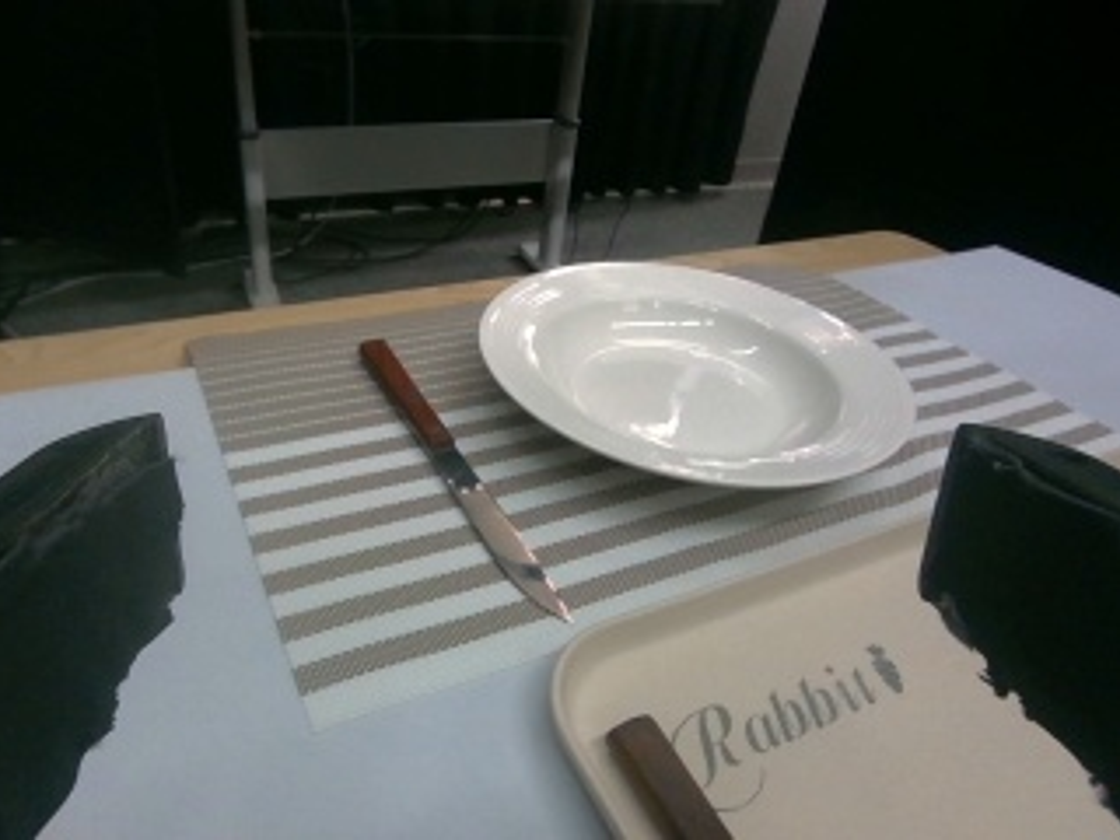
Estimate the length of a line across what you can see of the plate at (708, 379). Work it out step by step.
Real size ≈ 20.8 cm
Edge pixels: (483, 316), (908, 432)
Apparent size = sqrt((908 - 483)^2 + (432 - 316)^2) = 441 px
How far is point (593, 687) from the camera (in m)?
0.253
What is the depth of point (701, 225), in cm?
246.5
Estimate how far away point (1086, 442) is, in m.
0.405
